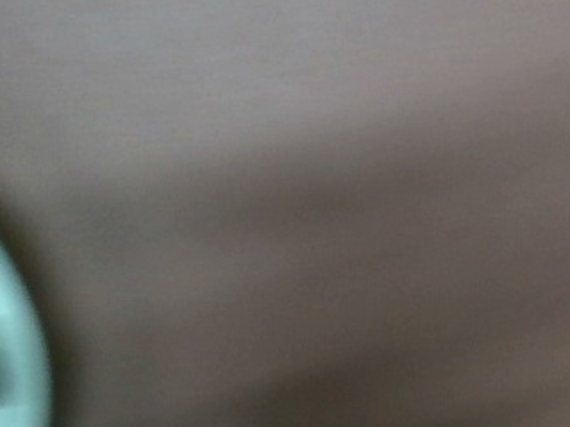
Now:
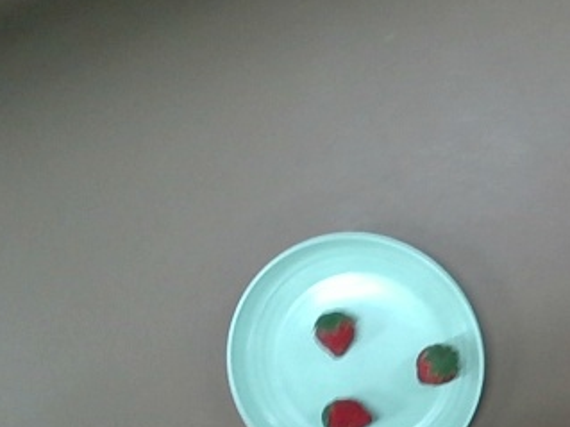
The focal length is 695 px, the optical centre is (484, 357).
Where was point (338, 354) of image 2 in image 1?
out of view
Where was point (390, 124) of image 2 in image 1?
out of view
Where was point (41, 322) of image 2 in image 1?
out of view
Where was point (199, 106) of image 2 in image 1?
out of view
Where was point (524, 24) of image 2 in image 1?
out of view
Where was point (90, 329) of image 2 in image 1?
out of view
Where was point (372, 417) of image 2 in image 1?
out of view
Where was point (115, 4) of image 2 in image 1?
out of view
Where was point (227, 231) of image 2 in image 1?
out of view
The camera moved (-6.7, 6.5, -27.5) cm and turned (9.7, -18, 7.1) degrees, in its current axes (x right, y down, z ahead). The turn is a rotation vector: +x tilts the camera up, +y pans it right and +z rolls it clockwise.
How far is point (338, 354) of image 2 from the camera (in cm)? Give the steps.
In image 1: out of view, so can't triangulate
Depth by eye ≈ 54.6 cm
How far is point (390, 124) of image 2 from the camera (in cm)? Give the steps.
In image 1: out of view, so can't triangulate
Depth by eye ≈ 53.1 cm
